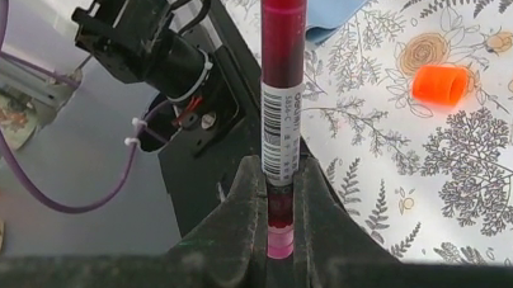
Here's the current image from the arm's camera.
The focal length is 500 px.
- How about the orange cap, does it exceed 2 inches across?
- No.
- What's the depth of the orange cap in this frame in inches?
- Around 13.2 inches.
